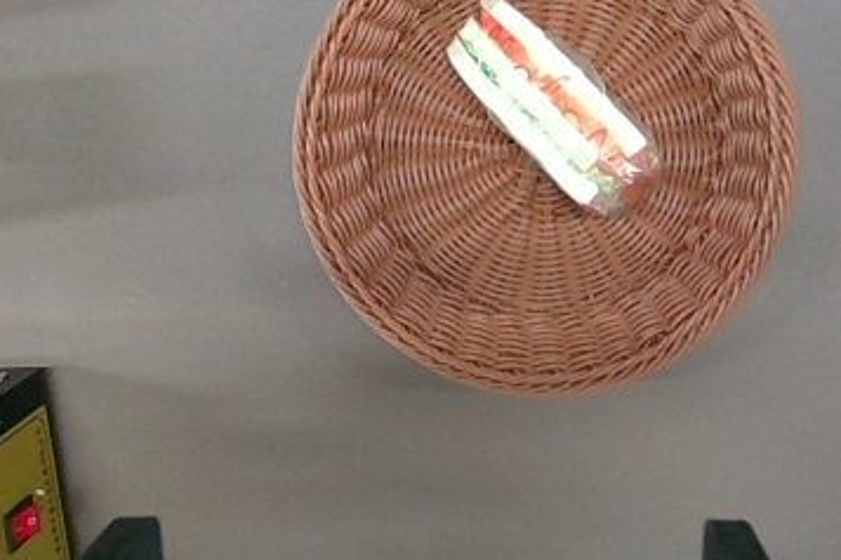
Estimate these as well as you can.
What is the current distance between the fingertips and the basket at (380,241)? Report lengths in metres. Leave out the unit.
0.426
What is the current distance between the fingertips and the sandwich? Report lengths in metres. Leave out the unit.
0.339
